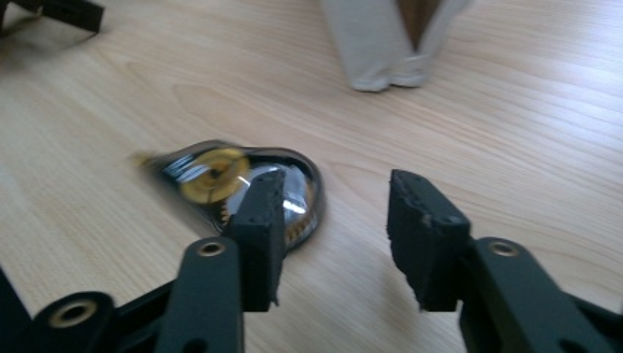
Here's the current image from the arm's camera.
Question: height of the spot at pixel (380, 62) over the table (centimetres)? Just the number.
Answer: 2.1

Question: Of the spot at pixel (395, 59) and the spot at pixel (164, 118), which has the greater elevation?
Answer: spot at pixel (395, 59)

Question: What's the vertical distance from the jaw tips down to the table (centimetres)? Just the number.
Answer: 2.5

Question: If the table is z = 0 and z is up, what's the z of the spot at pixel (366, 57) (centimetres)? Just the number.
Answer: 2.5

